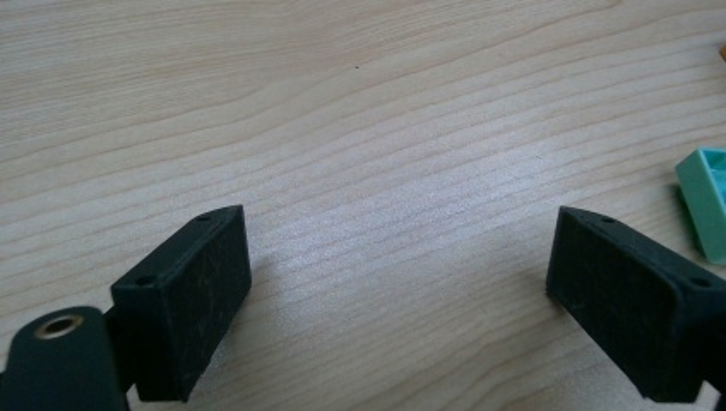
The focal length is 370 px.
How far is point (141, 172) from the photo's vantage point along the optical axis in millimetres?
118

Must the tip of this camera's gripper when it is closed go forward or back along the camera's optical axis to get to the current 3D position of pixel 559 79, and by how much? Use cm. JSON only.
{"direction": "forward", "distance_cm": 2.4}

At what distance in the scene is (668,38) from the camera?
0.15 meters

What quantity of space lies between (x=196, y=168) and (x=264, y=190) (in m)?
0.02

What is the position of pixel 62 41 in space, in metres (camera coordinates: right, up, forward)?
(-0.119, 0.065, 0.146)

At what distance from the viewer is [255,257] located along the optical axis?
0.343ft

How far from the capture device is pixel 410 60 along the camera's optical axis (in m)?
0.14

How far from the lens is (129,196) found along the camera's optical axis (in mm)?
113

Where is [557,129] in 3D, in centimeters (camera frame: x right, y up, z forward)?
(6.6, 2.6, 12.6)

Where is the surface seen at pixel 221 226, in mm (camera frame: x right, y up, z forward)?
(-29, -4, 75)

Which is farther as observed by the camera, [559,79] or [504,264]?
[559,79]

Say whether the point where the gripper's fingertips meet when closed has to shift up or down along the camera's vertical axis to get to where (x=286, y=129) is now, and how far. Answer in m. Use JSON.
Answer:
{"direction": "up", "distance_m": 0.033}

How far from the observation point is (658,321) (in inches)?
2.29

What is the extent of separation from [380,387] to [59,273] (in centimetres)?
9.3

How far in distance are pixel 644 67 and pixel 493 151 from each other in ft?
0.25

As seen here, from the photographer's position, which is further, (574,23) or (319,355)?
(574,23)

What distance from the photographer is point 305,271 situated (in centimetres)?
10.3

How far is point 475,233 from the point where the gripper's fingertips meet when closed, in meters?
0.02

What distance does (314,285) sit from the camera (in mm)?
101

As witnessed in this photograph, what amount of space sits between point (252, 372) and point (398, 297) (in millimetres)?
41

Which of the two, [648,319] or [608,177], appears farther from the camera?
[608,177]

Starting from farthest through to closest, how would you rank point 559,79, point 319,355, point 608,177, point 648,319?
1. point 559,79
2. point 608,177
3. point 319,355
4. point 648,319

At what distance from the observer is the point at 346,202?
113 millimetres

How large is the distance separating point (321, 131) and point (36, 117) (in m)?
0.10

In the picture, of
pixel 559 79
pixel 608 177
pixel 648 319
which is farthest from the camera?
pixel 559 79

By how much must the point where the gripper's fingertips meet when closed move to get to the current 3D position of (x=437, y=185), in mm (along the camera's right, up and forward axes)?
(13, 14, 2)

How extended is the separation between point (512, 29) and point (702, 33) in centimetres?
7.7
